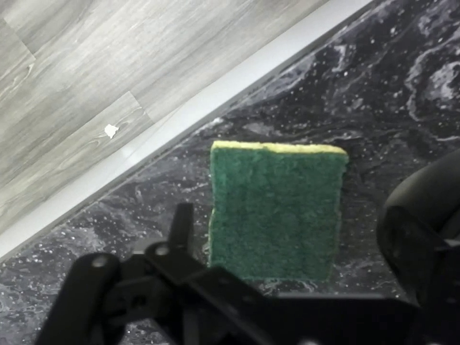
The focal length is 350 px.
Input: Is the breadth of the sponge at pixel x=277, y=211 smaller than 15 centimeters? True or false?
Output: true
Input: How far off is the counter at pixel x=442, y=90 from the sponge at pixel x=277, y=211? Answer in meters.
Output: 0.103 meters
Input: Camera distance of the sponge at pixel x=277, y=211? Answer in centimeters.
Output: 18.5 centimeters
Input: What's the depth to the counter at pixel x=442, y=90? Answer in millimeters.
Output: 178 millimeters
